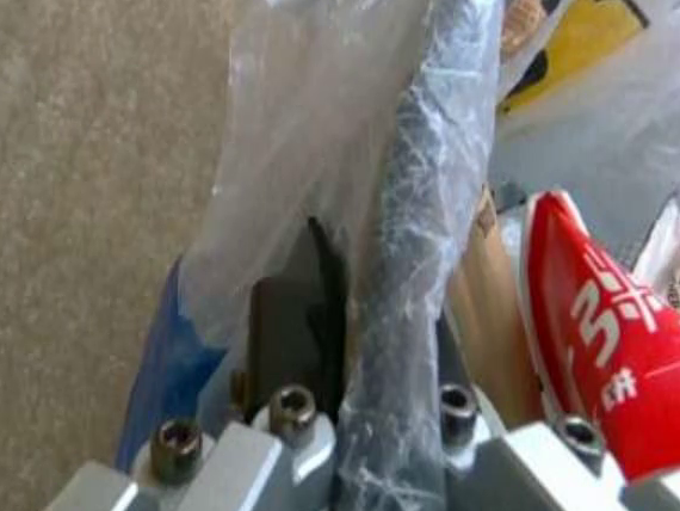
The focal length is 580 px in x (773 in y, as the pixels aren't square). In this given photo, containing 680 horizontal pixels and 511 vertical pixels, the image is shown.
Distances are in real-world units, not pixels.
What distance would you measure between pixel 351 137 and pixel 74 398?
27.8 centimetres

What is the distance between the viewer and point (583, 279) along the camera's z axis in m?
0.14

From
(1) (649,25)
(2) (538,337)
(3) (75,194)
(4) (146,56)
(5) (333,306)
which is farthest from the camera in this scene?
(4) (146,56)

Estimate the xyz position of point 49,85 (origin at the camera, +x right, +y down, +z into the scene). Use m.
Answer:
(-0.205, -0.090, 0.393)

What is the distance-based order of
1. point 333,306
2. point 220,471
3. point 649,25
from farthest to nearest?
1. point 649,25
2. point 333,306
3. point 220,471

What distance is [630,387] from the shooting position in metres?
0.12

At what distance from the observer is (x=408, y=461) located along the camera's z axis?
0.09 m

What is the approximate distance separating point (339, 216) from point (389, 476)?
5.1 cm

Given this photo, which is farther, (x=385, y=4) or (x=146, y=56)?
(x=146, y=56)

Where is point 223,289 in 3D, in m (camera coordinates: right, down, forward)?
(-0.031, 0.007, 0.153)

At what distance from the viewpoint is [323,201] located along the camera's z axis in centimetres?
13.1

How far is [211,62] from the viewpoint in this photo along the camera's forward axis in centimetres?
44.5

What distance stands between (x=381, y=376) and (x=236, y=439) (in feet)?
0.08

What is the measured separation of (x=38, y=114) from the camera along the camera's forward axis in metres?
0.38

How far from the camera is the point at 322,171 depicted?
13.2cm

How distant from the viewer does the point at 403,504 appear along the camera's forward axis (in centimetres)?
8.8

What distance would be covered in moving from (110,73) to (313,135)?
1.090ft

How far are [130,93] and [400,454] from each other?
37.8cm

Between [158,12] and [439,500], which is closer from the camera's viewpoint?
[439,500]

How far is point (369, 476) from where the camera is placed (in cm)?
8.9

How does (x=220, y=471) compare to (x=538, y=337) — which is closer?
(x=220, y=471)

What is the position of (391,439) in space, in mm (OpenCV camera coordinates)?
(8, 21, 90)

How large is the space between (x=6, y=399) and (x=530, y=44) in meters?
0.32
